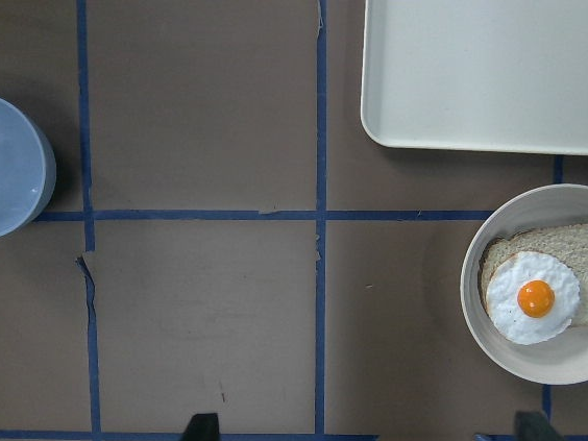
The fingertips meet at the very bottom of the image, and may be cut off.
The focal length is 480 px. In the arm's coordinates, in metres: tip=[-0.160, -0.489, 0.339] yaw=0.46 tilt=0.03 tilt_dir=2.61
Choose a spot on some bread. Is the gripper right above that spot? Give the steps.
Bread: pixel (587, 247)
Spot straight below the gripper: (342, 280)
Offset right in the picture ≈ 0.243 m
Offset up in the picture ≈ 0.033 m
Picture right, in the arm's axes = (cos(yaw), sin(yaw)) = (cos(0.46), sin(0.46)) = (0.896, 0.444)
Picture up, in the arm's axes = (-sin(yaw), cos(yaw)) = (-0.444, 0.896)
Move = offset right × picture right + offset up × picture up = 0.243 × (0.896, 0.444) + 0.033 × (-0.444, 0.896) = (0.203, 0.137) m
New position = tip + move = (-0.160, -0.489) + (0.203, 0.137) = (0.043, -0.352) m
Distance to move = √(0.203² + 0.137²) = 0.245 m
Lined up (within 0.02 m)? 0.245 ≥ 0.02, so no
